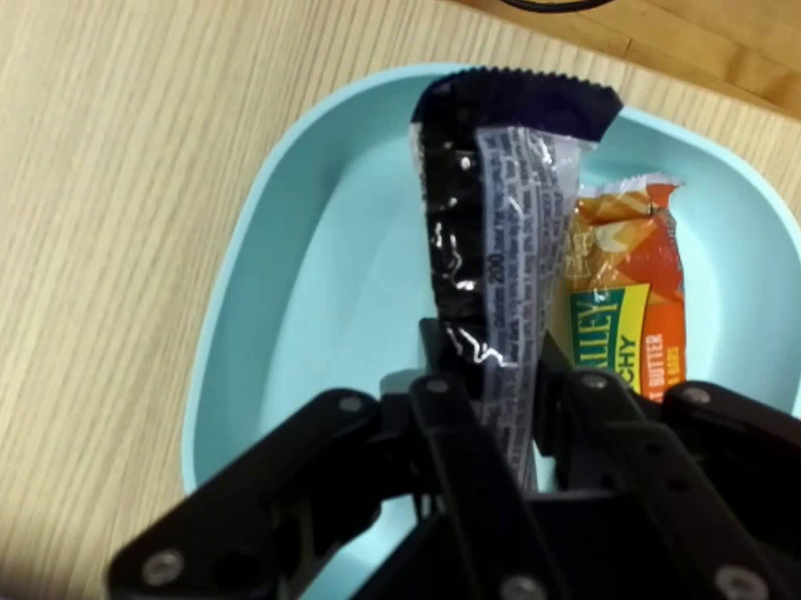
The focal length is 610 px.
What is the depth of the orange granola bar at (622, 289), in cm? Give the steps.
True size: about 3.6 cm
Edges: (567, 292), (683, 286)
Apparent size = sqrt((683 - 567)^2 + (292 - 286)^2) = 116 px
Distance = focal length * true size / apparent size = 610 * 3.6 / 116 = 18.9 cm
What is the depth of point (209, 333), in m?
0.191
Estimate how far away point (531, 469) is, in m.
0.140
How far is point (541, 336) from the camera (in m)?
0.147
